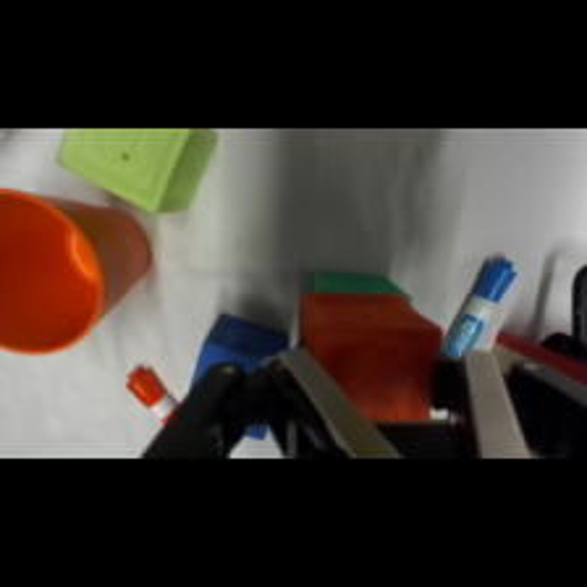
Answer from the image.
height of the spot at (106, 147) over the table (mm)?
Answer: Its height is 47mm.
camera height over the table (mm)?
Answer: It's 225mm up.
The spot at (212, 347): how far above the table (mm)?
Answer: Its height is 50mm.
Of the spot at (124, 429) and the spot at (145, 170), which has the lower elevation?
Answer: It's the spot at (124, 429).
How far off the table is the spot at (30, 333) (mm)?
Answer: Its height is 67mm.
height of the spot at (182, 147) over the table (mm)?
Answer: It's 47mm up.
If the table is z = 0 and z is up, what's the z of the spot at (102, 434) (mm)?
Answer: It's 0mm up.
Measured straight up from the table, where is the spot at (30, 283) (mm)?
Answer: It's 38mm up.
